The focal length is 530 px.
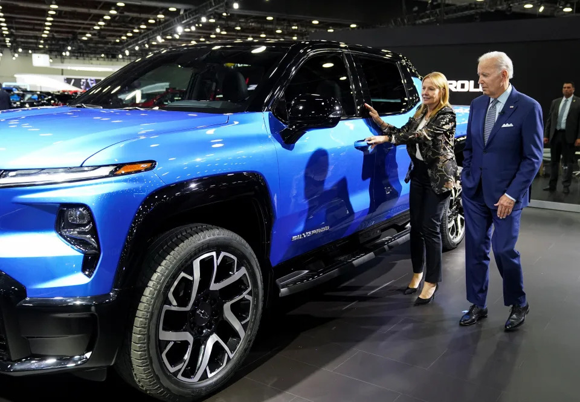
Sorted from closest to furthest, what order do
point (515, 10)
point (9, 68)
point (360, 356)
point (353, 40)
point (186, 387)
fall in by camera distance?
point (186, 387) < point (360, 356) < point (515, 10) < point (353, 40) < point (9, 68)

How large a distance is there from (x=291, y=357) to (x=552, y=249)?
357 centimetres

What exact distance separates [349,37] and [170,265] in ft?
34.8

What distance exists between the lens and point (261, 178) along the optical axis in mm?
2646

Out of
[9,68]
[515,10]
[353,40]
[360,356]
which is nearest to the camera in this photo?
[360,356]

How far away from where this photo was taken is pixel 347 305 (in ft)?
12.6

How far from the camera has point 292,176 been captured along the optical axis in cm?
285

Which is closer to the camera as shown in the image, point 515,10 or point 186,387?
point 186,387

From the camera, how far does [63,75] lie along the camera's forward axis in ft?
137

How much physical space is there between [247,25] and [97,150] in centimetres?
2429

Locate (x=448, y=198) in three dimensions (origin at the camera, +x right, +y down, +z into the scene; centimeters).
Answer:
(118, -2, 393)

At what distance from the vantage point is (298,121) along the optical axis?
282cm

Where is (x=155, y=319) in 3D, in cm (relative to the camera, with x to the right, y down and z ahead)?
(-57, 51, 225)

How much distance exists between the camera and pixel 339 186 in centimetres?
325

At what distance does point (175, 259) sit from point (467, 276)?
2.22 m

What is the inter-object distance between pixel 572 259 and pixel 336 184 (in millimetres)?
3153

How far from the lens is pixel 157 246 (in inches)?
89.5

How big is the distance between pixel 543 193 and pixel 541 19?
10.0 ft

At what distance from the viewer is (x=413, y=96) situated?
4.38 metres

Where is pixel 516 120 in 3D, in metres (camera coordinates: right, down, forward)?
(1.35, -0.48, 3.13)

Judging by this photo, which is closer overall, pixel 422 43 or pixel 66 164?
pixel 66 164

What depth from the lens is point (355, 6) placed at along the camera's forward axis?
14.4 m

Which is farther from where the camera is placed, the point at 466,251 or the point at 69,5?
the point at 69,5
